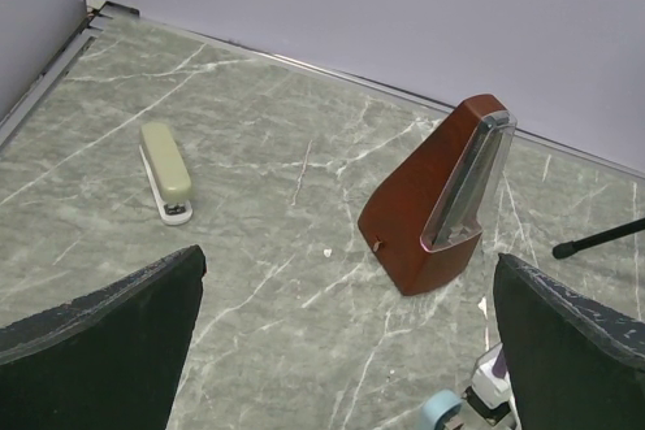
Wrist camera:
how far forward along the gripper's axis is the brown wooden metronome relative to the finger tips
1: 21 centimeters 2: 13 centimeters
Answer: 1: 21 centimeters
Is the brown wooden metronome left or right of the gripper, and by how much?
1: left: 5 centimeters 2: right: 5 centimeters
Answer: 2: right: 5 centimeters
